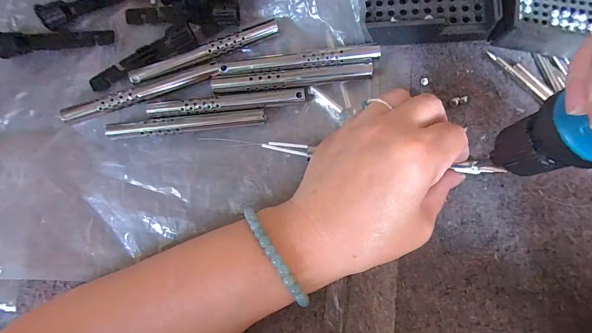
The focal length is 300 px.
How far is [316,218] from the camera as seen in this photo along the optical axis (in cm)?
15.0

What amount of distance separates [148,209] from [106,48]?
0.402 ft

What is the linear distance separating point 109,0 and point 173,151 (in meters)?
0.12

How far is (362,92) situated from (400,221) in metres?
0.10

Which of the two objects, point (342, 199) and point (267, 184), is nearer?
point (342, 199)

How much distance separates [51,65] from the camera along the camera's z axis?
224 millimetres

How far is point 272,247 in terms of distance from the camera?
147mm

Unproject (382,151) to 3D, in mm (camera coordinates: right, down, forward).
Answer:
(41, -7, 144)

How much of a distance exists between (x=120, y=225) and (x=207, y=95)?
107 millimetres

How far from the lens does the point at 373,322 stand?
7.67 inches

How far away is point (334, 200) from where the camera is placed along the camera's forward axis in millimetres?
149

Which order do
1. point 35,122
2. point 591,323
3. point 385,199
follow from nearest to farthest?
point 385,199 → point 591,323 → point 35,122

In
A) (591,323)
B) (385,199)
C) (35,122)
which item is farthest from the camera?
(35,122)

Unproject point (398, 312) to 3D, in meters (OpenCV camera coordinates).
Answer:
(0.065, 0.093, 0.194)

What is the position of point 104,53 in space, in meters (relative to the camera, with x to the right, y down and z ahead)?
(-0.139, -0.082, 0.222)

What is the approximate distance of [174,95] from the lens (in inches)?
8.28

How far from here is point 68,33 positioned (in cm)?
22.2

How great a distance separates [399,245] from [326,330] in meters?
0.09

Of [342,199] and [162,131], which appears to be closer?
[342,199]

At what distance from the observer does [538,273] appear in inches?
7.63

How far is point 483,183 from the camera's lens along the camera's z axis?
7.91 inches

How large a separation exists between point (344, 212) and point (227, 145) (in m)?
0.10

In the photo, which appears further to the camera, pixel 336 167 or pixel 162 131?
pixel 162 131
